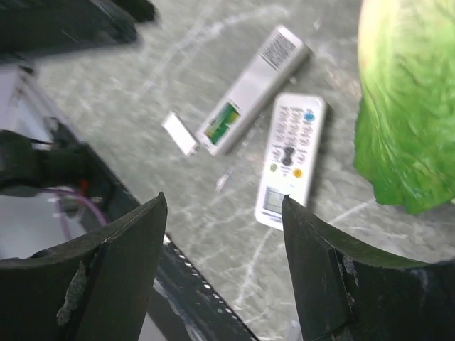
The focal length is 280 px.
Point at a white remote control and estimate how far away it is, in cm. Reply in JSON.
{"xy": [299, 114], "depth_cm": 26.0}
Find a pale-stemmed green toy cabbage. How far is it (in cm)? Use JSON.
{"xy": [405, 131], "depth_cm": 16.5}
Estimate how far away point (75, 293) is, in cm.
6.6
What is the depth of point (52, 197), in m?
0.54
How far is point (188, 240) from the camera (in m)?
0.37
